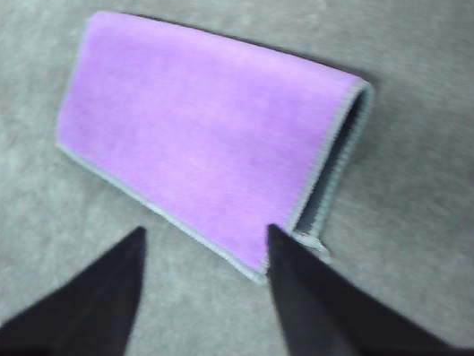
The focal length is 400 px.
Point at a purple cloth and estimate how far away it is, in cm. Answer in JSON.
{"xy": [213, 127], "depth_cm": 26.9}
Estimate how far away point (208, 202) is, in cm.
26.5
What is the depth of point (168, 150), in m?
0.28
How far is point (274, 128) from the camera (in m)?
0.25
